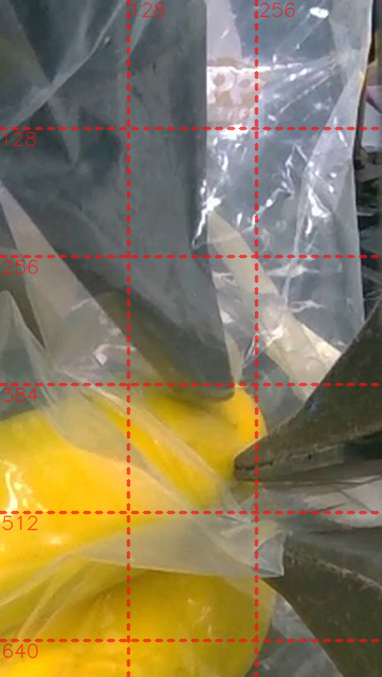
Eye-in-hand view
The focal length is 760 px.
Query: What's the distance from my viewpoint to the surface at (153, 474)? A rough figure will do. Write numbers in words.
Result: Thirteen centimetres.
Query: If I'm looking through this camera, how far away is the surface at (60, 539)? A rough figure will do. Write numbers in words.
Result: Twelve centimetres.
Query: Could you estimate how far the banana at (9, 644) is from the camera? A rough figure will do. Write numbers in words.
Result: Twelve centimetres.
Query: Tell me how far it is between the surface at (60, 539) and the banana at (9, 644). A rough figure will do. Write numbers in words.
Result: Two centimetres.
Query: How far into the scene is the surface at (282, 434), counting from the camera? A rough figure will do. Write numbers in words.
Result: Ten centimetres.
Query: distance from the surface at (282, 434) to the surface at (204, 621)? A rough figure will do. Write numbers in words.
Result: Four centimetres.
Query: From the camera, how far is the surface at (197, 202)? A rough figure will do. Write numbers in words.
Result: Fifteen centimetres.
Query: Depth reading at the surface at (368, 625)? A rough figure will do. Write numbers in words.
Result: Seven centimetres.
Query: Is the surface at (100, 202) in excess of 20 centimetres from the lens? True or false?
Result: False.
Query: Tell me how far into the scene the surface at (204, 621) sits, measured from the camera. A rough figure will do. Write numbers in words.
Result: Thirteen centimetres.
